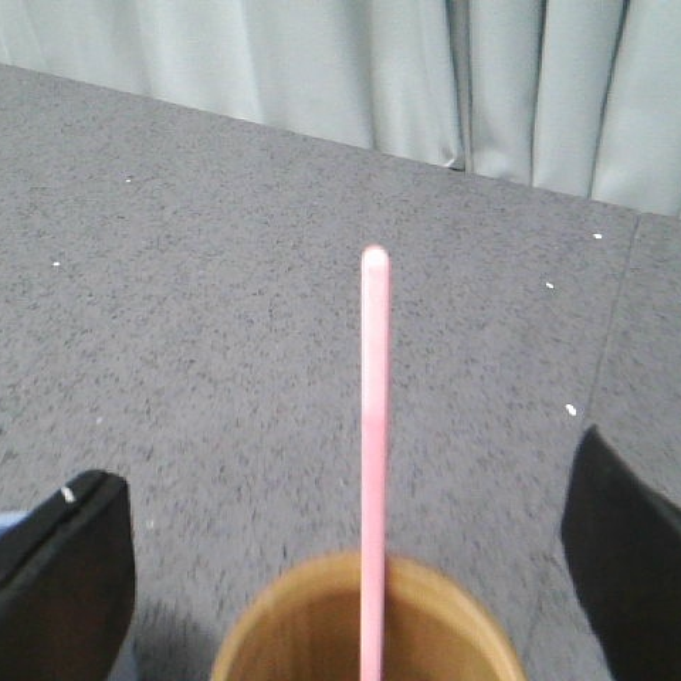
Does the bamboo cylinder located at (307, 632) sit on the left-hand side of the gripper in this picture? Yep.
Is the chopstick located at (373, 454) less than 15 centimeters from where the fingers end? Yep.
In the tool frame, what's the up-or-down component of the offset to the bamboo cylinder located at (307, 632) from the tool axis, in centimetres? down: 9.1
Along the gripper's pointing direction, would the bamboo cylinder located at (307, 632) lie beyond a 4 centimeters advance? Yep.
